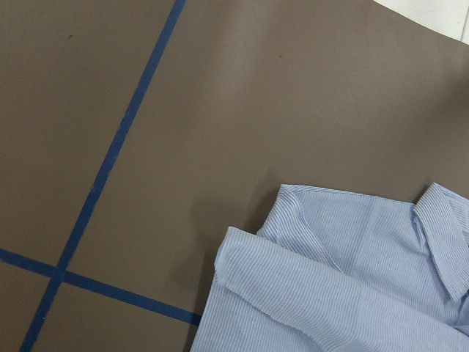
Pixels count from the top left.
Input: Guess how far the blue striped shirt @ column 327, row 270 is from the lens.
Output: About 30.7cm
